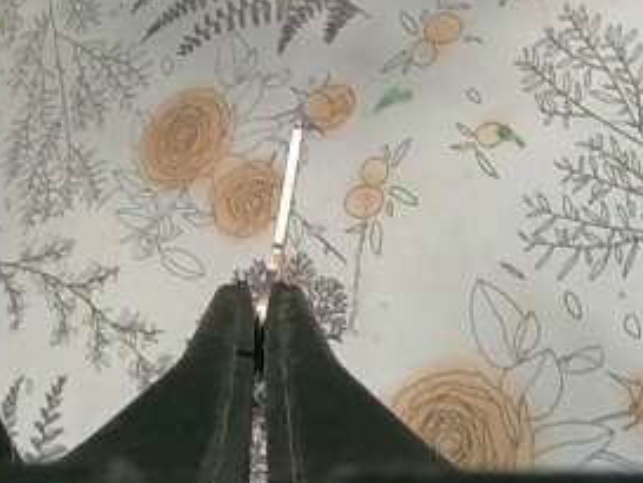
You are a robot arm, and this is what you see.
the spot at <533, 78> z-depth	268 millimetres
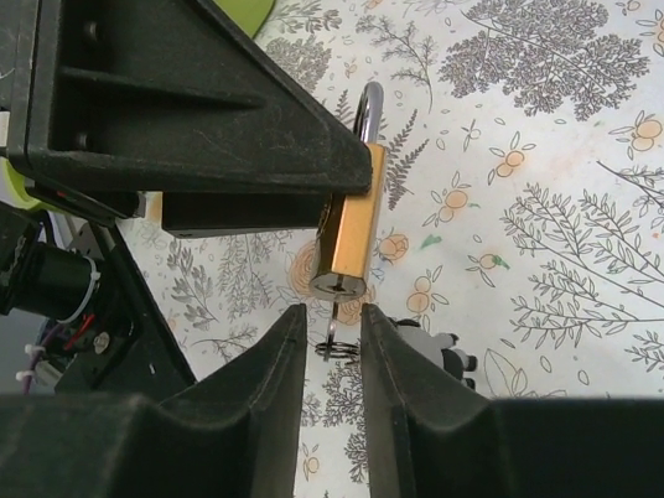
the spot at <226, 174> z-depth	124 millimetres
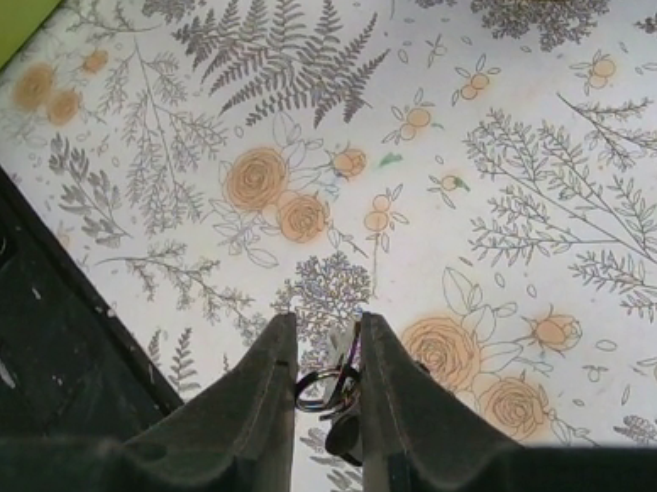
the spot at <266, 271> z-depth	361 millimetres
